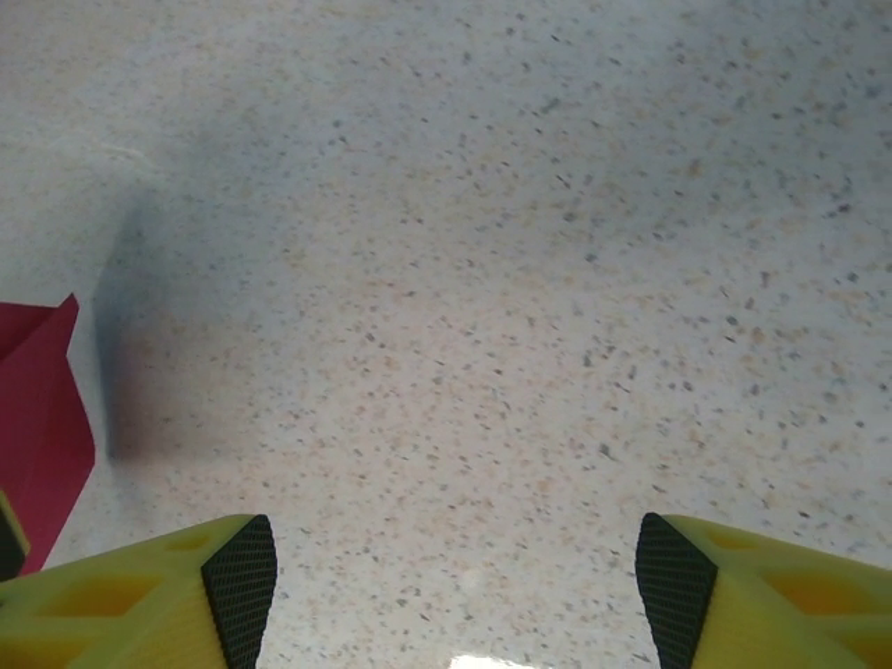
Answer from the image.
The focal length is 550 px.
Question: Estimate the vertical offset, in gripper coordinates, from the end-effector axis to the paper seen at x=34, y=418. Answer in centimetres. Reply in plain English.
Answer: For the arm to point straight at the paper seen at x=34, y=418, its up/down shift in the gripper's own frame is 8.9 centimetres down.

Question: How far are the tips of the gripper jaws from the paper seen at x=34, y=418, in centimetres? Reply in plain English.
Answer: The gap from the gripper tips to the paper seen at x=34, y=418 is around 28.8 centimetres.

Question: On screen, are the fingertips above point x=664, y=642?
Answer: Yes.

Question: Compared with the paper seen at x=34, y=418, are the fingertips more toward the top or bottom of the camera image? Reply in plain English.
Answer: The fingertips are nearer the bottom of the camera image than the paper seen at x=34, y=418.

